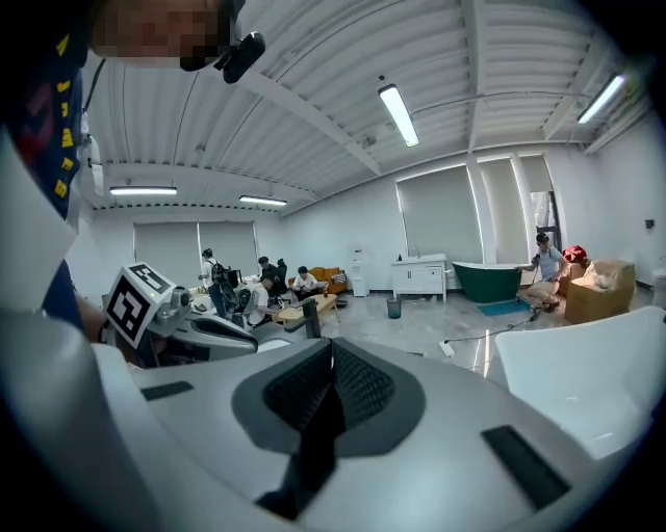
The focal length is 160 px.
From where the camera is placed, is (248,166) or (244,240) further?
(244,240)

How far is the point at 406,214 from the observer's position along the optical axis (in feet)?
10.576

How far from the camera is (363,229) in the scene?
3.782m

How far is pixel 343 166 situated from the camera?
3.028 m

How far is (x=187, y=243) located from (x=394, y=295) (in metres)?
5.472

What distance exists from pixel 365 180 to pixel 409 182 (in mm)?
999

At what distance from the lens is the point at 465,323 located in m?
1.610

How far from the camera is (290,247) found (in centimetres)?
525.7

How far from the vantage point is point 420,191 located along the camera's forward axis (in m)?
2.973

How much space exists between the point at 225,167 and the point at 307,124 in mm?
1653

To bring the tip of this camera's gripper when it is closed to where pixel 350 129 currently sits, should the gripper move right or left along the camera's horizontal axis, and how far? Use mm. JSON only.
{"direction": "right", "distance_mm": 265}

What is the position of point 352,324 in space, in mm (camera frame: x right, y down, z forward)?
(302, 983, 2331)

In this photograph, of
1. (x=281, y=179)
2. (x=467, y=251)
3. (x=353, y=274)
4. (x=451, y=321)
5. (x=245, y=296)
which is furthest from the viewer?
(x=353, y=274)

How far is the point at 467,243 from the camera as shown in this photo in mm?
2572

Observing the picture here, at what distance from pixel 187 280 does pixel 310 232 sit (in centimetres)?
385.8

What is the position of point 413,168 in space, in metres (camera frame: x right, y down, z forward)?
(1.791, -2.071, 2.943)

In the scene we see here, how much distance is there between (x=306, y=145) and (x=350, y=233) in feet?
7.586

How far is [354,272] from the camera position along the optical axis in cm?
374.6

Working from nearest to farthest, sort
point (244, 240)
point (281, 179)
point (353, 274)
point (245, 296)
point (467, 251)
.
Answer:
1. point (245, 296)
2. point (467, 251)
3. point (281, 179)
4. point (353, 274)
5. point (244, 240)

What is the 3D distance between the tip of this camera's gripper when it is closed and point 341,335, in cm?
220.0

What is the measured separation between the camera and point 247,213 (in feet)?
14.938

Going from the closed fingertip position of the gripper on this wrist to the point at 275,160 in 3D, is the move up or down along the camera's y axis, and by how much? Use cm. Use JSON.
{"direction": "up", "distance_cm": 187.1}

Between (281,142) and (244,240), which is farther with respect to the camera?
(244,240)

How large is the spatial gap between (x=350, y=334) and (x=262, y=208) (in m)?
4.650

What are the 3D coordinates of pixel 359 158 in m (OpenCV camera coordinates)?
(0.472, -1.841, 2.460)

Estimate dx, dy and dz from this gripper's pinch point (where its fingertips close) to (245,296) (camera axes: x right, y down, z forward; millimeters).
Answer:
(-1348, 485, 2092)

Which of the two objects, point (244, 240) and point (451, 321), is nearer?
point (451, 321)
